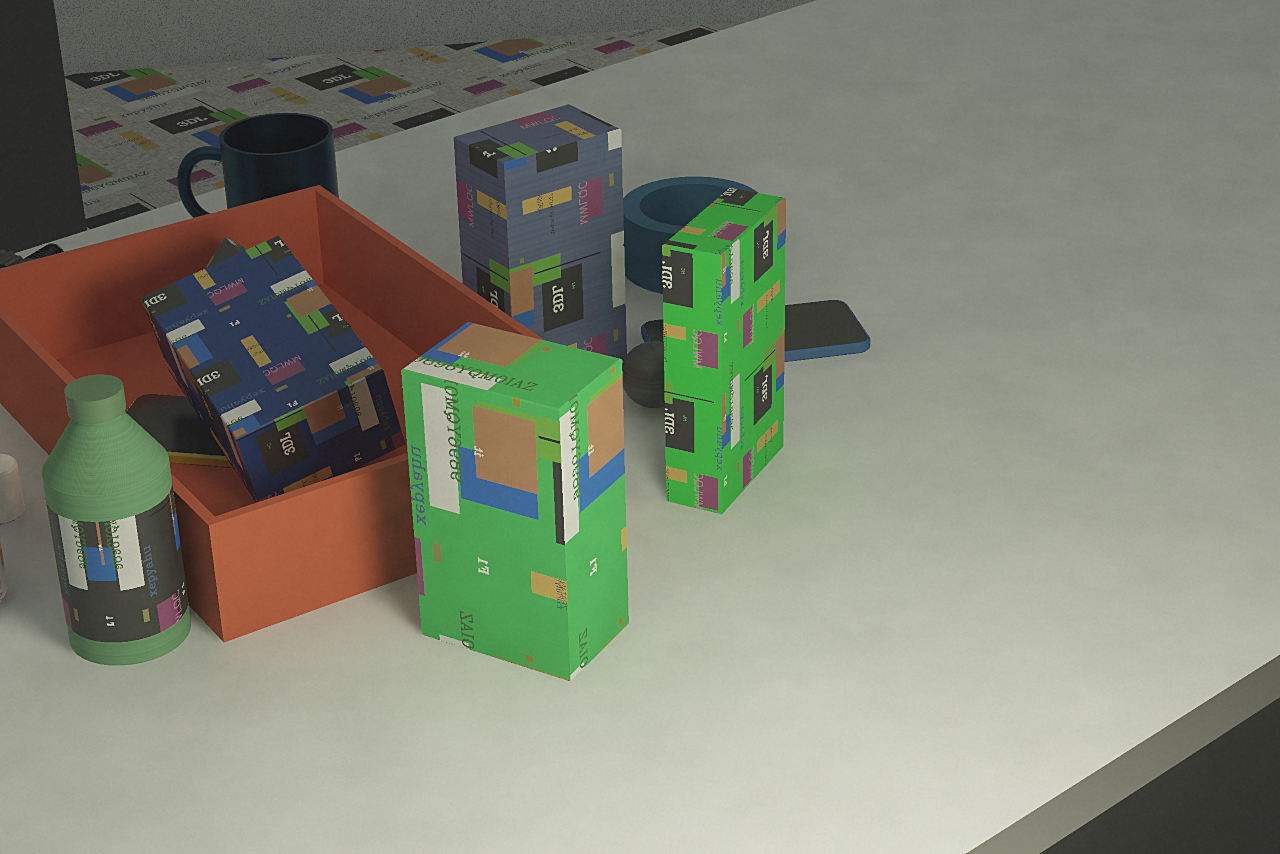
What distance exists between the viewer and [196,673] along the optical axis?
1258 millimetres

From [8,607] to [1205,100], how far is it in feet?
3.656

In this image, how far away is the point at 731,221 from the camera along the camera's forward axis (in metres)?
1.350

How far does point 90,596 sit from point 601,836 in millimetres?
315

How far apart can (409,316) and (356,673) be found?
0.376m

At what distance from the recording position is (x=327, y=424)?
1.383 meters

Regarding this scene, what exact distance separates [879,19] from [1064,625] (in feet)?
3.282

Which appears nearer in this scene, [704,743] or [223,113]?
[704,743]

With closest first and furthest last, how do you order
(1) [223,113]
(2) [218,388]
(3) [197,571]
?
(3) [197,571] → (2) [218,388] → (1) [223,113]

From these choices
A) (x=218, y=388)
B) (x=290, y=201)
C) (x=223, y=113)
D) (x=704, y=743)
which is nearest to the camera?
(x=704, y=743)

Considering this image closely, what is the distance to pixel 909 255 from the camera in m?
1.705

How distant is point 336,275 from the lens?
65.10 inches

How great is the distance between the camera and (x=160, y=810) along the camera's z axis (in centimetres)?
115.5

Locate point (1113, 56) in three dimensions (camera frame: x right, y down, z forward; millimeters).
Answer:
(416, -325, 2060)

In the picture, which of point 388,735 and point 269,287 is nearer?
point 388,735

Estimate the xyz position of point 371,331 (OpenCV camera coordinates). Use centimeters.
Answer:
(-18.4, -6.5, 160.7)

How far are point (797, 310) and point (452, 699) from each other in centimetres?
48.6

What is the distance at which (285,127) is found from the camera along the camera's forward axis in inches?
68.05

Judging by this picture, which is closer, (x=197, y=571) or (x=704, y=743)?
(x=704, y=743)

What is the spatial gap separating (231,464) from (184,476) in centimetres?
3.2

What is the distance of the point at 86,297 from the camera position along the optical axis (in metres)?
1.574

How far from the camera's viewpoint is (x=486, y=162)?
1.460 m

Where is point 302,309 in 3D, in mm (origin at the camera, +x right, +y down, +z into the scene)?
(-206, -72, 1433)
